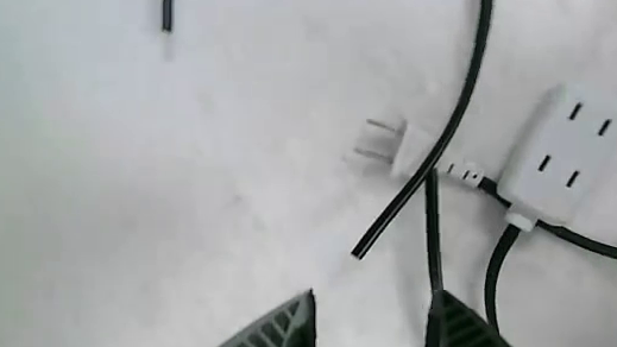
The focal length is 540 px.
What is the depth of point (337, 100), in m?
0.205
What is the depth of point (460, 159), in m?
0.208
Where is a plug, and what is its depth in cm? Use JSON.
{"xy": [578, 127], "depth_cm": 20.2}
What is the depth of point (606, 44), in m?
0.193
